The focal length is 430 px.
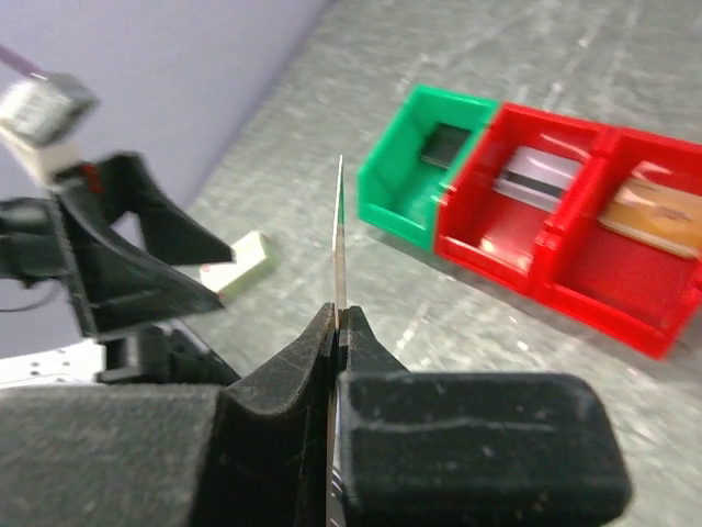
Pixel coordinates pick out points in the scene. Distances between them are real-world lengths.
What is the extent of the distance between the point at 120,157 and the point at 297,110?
1.555 feet

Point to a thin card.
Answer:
(338, 235)

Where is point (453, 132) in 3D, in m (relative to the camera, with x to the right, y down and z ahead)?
(0.125, -0.169, 0.569)

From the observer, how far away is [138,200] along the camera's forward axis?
0.350 m

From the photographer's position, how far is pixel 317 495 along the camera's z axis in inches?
2.82

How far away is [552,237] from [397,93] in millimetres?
380

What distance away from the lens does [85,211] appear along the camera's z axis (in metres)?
0.267

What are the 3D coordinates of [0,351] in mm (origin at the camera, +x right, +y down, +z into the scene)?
(-587, 150, 698)

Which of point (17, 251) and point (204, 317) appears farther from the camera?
point (204, 317)

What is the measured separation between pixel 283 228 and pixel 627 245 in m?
0.453

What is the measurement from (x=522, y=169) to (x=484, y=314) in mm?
176

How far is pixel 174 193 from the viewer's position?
0.784 metres

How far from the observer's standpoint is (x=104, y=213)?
315 mm

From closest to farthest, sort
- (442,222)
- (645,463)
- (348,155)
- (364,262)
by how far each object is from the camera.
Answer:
(645,463) → (442,222) → (364,262) → (348,155)

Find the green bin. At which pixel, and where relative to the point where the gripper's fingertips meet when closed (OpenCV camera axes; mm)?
(386, 202), offset (40, -95, 434)

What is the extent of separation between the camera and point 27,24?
1.814 ft

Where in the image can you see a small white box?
(239, 262)

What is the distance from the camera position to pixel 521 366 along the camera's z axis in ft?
1.442

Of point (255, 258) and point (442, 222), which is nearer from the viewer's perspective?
point (442, 222)

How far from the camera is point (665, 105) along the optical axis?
1.564ft
